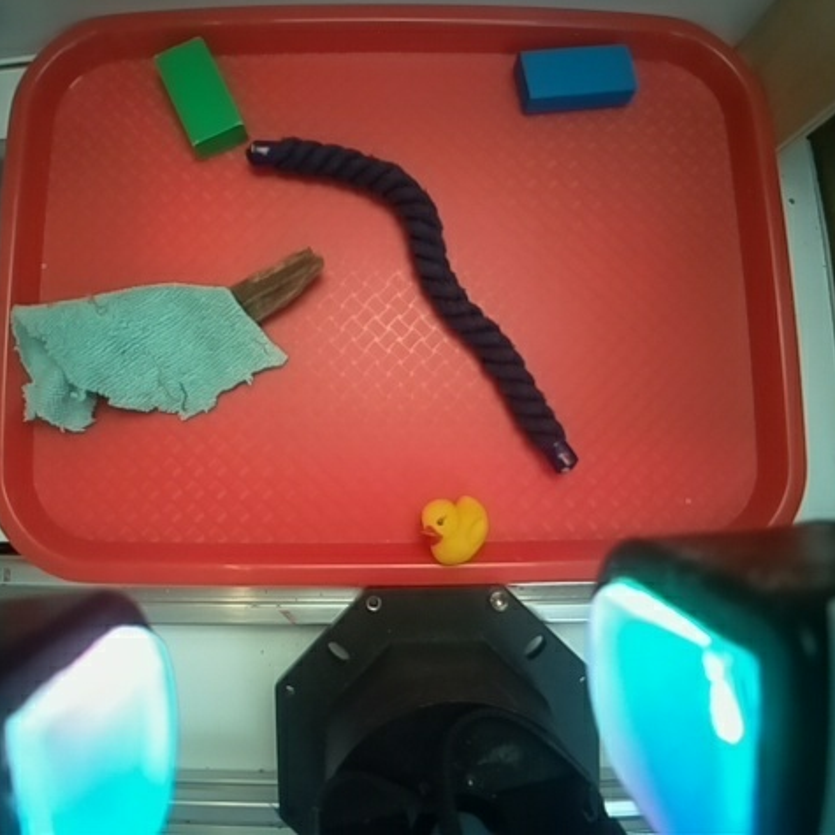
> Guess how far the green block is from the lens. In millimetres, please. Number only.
308
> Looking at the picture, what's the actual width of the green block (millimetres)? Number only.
32
